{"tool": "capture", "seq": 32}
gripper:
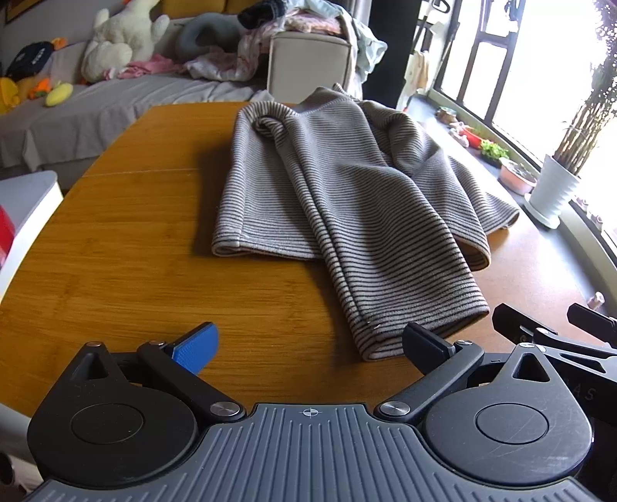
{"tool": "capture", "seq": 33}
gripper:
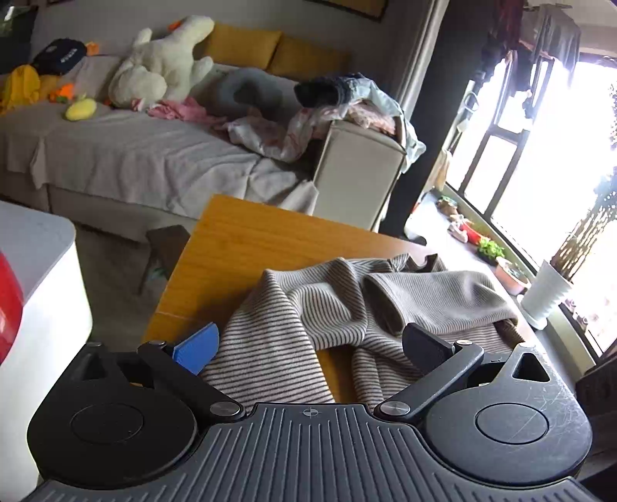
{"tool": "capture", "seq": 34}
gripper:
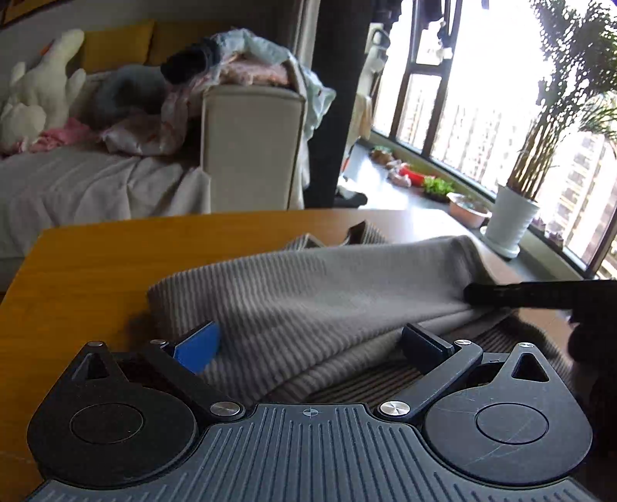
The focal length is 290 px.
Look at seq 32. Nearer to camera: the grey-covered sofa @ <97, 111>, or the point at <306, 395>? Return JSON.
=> {"value": "point at <306, 395>"}
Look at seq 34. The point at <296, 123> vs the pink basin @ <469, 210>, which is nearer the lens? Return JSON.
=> {"value": "point at <296, 123>"}
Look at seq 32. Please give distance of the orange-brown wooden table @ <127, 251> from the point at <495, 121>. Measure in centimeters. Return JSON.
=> {"value_cm": 318}
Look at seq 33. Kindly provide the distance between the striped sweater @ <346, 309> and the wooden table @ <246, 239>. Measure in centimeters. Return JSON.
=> {"value_cm": 16}
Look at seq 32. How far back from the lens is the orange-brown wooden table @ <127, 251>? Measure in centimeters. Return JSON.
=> {"value_cm": 19}
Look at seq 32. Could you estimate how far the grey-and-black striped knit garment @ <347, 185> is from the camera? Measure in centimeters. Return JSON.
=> {"value_cm": 26}
